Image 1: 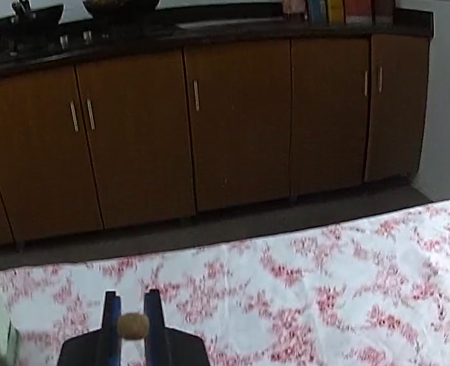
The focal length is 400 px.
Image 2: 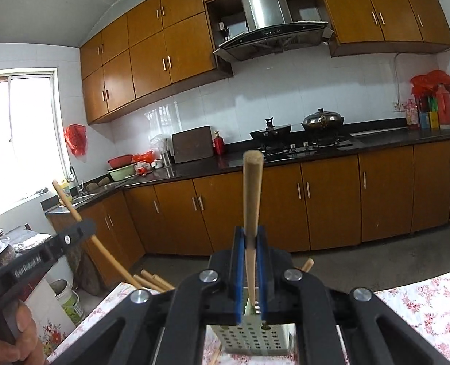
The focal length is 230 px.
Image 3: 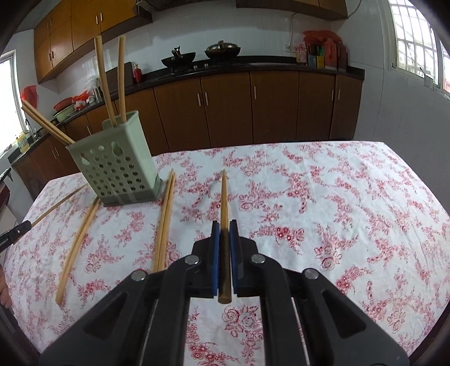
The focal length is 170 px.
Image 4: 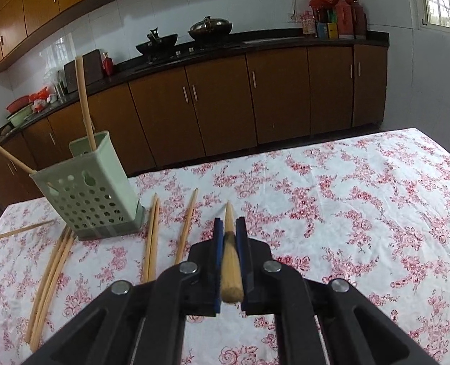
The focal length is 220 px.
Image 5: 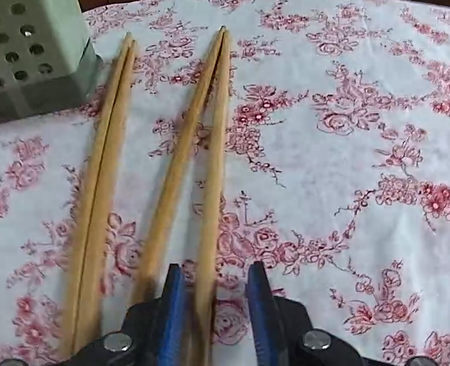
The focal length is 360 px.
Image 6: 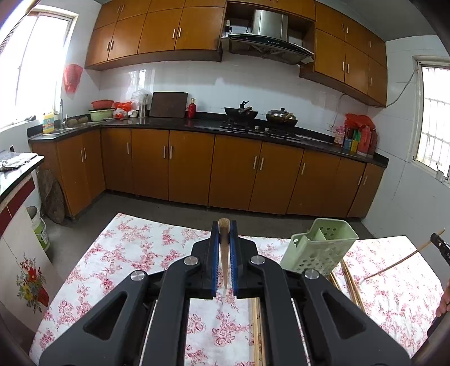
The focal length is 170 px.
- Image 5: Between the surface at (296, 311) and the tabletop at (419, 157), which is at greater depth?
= tabletop at (419, 157)
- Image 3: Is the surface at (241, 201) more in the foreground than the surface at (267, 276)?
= no
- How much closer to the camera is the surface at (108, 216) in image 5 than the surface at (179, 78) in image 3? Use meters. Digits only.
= 0.95
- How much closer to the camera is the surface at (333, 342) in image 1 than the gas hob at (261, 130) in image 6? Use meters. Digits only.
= 1.15
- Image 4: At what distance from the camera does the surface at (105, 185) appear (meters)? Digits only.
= 0.25
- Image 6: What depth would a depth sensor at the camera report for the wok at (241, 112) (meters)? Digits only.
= 1.39
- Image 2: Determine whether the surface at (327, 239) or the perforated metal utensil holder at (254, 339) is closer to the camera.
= perforated metal utensil holder at (254, 339)
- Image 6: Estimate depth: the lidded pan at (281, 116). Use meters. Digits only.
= 1.43
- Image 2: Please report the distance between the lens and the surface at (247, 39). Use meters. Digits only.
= 1.31
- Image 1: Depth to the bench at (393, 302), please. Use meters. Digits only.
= 0.36
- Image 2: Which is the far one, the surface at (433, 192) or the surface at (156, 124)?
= surface at (156, 124)
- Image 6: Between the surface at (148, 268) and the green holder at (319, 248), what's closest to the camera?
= green holder at (319, 248)
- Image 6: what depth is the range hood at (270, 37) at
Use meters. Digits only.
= 1.05
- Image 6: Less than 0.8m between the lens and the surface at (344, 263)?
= yes
